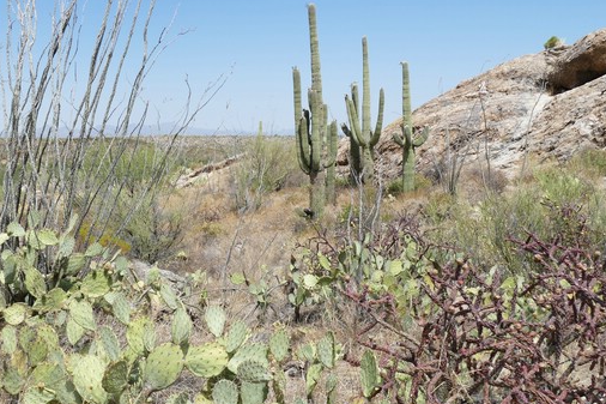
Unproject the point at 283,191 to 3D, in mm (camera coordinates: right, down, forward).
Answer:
(-535, -266, 15422)

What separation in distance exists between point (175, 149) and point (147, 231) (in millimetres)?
3067

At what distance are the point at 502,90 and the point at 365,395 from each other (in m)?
16.6

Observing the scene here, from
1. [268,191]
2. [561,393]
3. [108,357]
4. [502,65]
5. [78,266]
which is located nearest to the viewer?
[561,393]

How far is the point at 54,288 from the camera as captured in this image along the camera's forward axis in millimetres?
3091

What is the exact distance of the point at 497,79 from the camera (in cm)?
1795

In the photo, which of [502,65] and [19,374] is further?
[502,65]

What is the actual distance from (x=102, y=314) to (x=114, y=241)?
0.53 metres

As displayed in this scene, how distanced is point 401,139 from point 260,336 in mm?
12265

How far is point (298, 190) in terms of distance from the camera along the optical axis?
49.9 ft

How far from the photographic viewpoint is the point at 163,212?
8.48m

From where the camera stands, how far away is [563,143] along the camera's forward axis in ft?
45.7

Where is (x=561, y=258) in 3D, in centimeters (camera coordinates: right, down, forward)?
(85, 19, 220)

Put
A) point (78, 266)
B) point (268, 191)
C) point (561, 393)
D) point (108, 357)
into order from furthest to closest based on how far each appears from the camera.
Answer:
point (268, 191) > point (78, 266) > point (108, 357) > point (561, 393)

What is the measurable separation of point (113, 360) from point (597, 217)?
15.9ft

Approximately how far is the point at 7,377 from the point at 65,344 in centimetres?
85

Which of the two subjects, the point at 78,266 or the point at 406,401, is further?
the point at 78,266

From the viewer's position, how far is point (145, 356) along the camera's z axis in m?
2.18

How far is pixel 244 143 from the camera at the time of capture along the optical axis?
53.5ft

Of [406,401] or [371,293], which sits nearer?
[406,401]

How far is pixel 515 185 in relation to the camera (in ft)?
38.1

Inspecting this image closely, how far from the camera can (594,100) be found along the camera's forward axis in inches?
566

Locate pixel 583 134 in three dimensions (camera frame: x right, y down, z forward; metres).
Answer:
(5.71, -1.38, 13.70)
